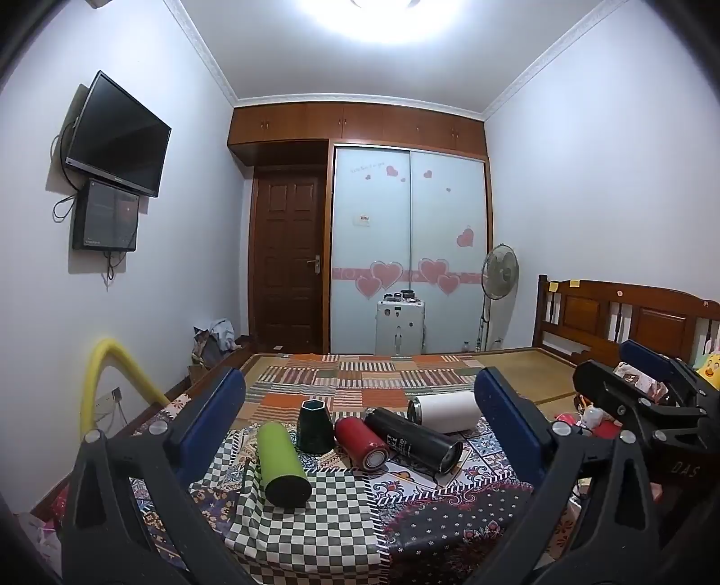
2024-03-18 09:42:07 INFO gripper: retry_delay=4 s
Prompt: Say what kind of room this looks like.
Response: It looks like a bedroom, with a wooden headboard and a wardrobe.

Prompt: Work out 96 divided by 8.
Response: 12

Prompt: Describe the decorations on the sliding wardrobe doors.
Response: The doors are decorated with pink hearts and a pink band.

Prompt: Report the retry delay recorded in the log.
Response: The retry delay is 4 s.

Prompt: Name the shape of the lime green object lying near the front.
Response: A cylinder

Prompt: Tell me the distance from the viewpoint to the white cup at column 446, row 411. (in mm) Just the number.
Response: 467

